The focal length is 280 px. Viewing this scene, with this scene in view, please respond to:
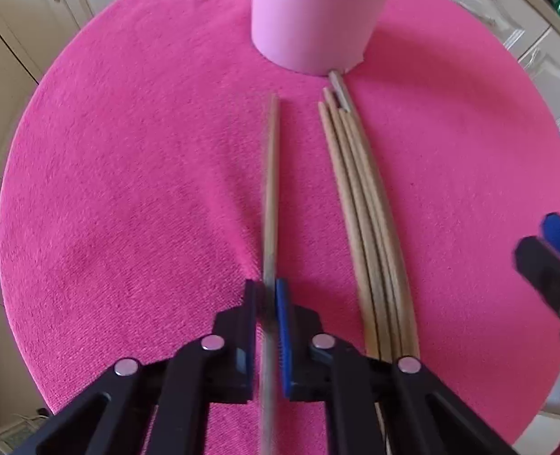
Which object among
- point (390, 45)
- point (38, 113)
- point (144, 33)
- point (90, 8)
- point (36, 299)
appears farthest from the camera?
point (90, 8)

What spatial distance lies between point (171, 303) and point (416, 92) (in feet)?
0.65

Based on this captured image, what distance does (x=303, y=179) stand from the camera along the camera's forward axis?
0.448 ft

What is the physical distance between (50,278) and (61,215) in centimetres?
3.5

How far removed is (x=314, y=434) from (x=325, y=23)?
21.0 centimetres

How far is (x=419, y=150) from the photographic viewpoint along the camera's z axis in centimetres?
15.0

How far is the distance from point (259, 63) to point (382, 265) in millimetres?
135

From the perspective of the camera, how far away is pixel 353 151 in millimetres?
138

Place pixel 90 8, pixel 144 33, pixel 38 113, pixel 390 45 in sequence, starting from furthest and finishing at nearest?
pixel 90 8 → pixel 390 45 → pixel 144 33 → pixel 38 113

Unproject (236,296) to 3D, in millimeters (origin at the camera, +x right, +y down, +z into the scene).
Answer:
(-19, 31, 122)

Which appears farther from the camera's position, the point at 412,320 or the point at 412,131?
the point at 412,131

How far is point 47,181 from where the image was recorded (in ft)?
0.39

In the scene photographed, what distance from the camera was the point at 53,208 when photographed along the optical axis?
117mm

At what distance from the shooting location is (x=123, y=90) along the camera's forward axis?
0.14 meters

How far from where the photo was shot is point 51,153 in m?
0.12

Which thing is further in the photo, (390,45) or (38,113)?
(390,45)

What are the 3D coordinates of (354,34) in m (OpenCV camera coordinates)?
(0.044, -0.107, 0.125)

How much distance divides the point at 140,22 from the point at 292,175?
0.560 feet

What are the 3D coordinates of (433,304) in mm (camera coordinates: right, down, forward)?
(84, 42, 132)

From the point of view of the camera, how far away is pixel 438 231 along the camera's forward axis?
0.14 m

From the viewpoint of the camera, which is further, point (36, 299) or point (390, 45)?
point (390, 45)

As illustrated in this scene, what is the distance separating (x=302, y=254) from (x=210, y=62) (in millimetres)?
126

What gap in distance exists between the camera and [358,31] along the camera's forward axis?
0.12 meters
